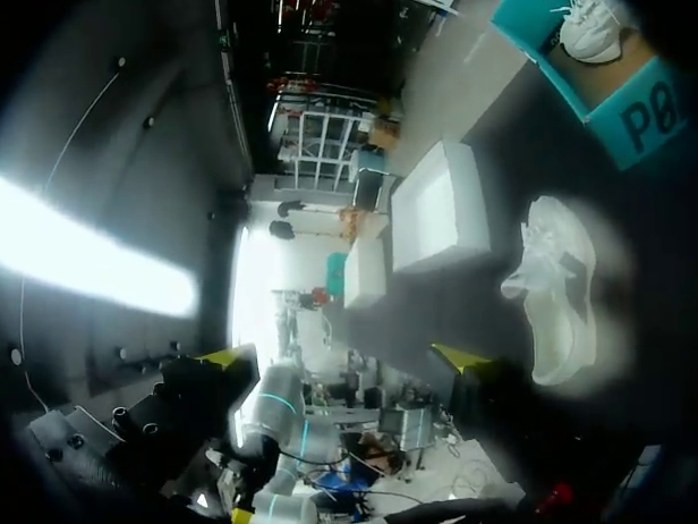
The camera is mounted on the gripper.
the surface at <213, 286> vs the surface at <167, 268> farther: the surface at <213, 286>
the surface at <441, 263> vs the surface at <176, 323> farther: the surface at <176, 323>
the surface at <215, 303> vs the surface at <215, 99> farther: the surface at <215, 303>
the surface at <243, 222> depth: 4.65 m
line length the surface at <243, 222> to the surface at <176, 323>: 2.51 m
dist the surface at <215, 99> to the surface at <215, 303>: 3.70 m
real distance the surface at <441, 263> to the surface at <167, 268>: 3.69 m
